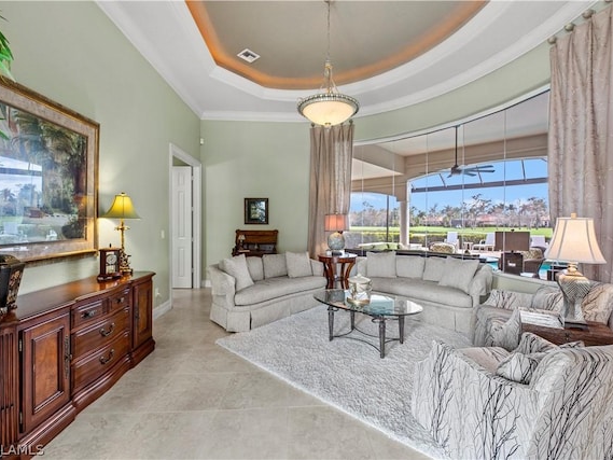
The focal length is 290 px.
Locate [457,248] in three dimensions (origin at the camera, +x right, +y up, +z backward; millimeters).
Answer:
(2372, -290, -4523)

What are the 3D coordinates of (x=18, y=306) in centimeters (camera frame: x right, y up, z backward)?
(-174, -46, -180)

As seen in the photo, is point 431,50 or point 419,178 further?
point 419,178

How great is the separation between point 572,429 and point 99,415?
283 cm

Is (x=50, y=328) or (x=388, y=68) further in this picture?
(x=388, y=68)

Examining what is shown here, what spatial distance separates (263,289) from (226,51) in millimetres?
3333

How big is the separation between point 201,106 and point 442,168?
4392mm

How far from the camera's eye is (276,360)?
2.88 metres

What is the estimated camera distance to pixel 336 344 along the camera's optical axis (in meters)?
3.22

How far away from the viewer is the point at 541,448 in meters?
1.33

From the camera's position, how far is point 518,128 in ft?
11.9

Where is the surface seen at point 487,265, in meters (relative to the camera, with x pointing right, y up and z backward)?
(2.39, -0.47, -3.79)

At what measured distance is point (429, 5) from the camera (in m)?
3.15

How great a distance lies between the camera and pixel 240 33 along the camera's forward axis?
369 centimetres

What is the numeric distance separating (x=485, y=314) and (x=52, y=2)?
4.61 metres

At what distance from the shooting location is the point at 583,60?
2679mm

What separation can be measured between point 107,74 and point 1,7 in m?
1.09

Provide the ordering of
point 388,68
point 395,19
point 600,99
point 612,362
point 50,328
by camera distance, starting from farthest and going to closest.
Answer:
point 388,68 > point 395,19 > point 600,99 > point 50,328 > point 612,362

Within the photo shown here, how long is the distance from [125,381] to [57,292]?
3.10 ft

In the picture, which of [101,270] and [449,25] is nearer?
[101,270]

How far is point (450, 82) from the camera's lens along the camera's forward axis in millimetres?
4326

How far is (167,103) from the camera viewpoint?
171 inches

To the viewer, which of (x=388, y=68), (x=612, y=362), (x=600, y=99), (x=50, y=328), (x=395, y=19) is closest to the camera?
(x=612, y=362)
